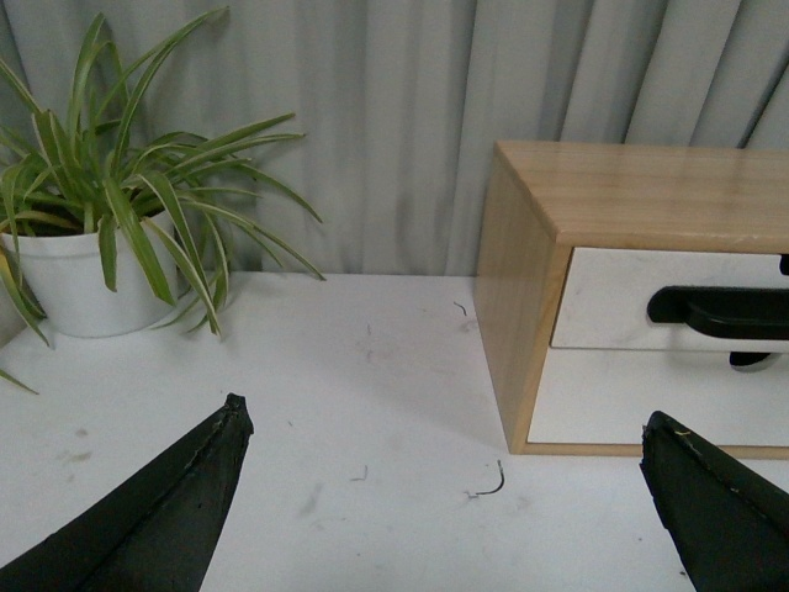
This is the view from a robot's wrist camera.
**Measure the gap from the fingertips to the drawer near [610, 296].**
~10.8 inches

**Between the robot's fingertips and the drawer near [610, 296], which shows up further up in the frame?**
the drawer near [610, 296]

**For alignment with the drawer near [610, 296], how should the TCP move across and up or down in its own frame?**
right by 5.5 inches, down by 3.7 inches

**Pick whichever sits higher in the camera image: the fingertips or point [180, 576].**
the fingertips

